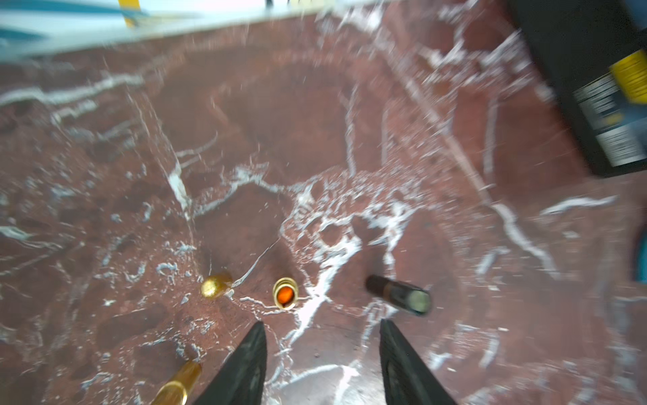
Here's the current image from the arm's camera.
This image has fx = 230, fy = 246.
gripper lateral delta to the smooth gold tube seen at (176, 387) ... left 0.103 m
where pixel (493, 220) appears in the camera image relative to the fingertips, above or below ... above
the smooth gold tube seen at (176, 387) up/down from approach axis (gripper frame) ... down 0.091 m
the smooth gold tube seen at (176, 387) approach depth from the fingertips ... 0.024 m
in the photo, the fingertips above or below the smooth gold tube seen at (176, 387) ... above
